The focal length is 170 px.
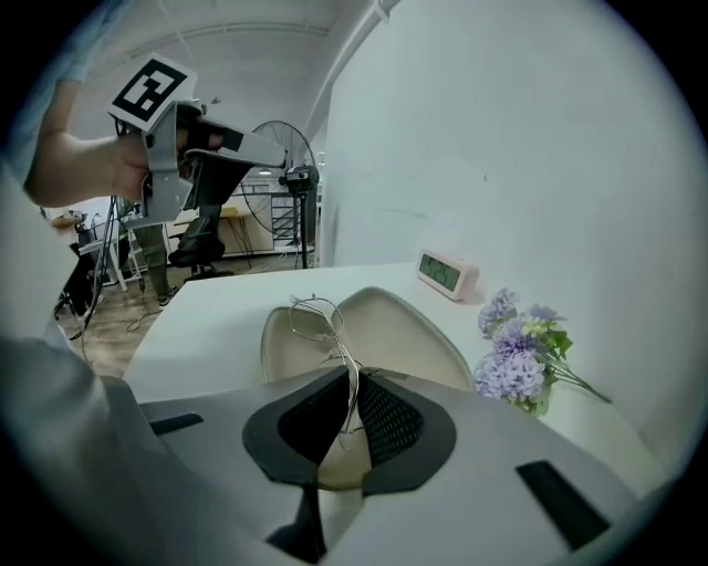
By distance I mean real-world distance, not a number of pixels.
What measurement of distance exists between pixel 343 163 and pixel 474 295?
43.26 inches

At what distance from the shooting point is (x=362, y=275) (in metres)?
0.373

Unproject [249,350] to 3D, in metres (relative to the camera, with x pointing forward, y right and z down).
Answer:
(0.168, -0.122, 0.079)

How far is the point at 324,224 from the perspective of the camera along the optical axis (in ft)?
4.984

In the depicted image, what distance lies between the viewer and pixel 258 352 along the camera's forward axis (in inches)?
6.64

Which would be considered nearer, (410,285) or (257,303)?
(257,303)

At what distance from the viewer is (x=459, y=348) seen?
0.201 meters

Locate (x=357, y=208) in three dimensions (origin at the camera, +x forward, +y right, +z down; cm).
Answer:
(84.2, 1.6, -39.8)

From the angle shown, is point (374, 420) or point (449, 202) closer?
point (374, 420)

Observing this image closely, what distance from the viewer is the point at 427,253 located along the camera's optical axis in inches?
13.88

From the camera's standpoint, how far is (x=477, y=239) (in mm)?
313

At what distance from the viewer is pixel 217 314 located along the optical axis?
0.691 feet

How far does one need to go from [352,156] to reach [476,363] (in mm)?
1075

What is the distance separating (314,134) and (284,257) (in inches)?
87.89

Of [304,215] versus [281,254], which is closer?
[304,215]

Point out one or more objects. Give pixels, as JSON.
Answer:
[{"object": "case", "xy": [387, 333]}]

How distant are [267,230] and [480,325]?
2.754 m

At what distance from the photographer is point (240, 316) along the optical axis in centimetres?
21.4
